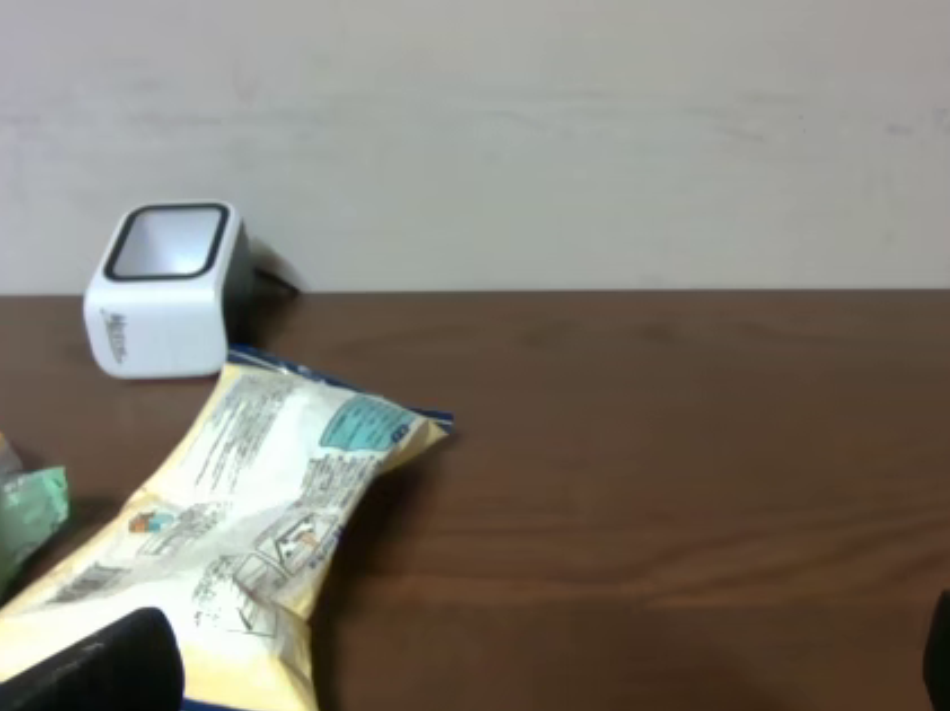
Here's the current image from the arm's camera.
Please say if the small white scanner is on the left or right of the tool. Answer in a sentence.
From the hand's current position, the small white scanner is to the left.

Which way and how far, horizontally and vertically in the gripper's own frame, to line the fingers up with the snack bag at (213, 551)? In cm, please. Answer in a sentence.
The in-plane displacement from the gripper axis to the snack bag at (213, 551) amounts to 12.9 centimetres to the left and 10.1 centimetres down.

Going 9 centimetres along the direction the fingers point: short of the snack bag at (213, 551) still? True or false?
True.

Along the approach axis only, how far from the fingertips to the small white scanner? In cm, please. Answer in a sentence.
Counting only the direction the gripper points, the small white scanner is ahead of the jaw tips by 37.2 centimetres.

